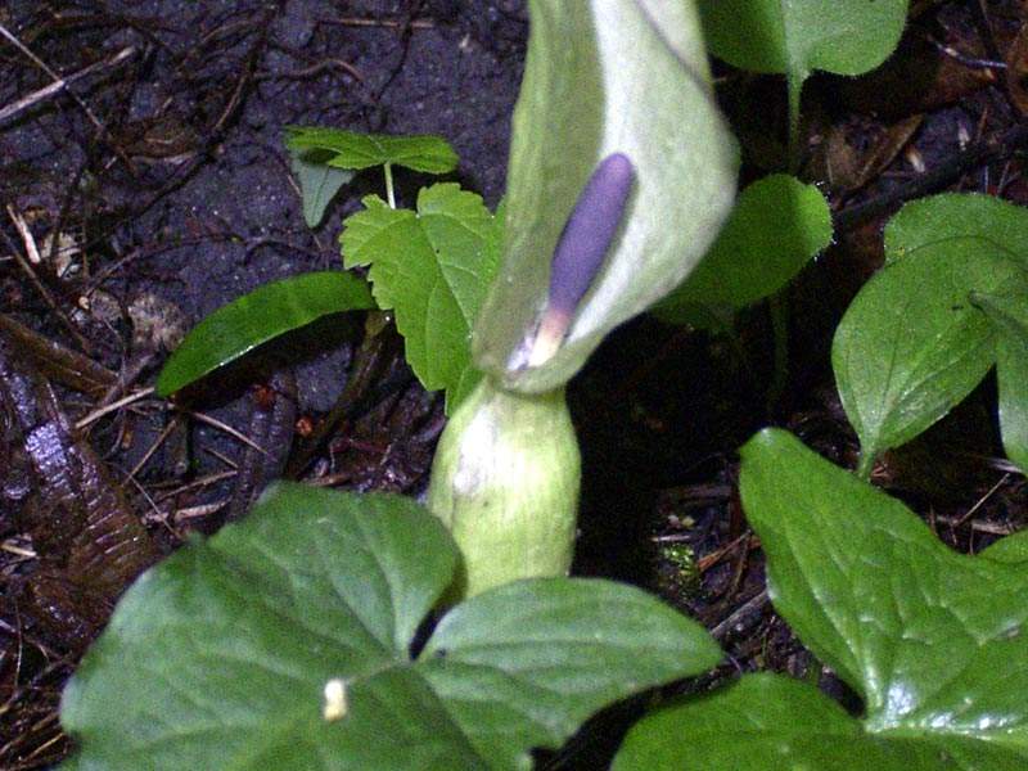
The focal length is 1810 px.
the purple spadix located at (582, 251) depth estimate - 0.336 meters
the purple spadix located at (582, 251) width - 0.009 meters
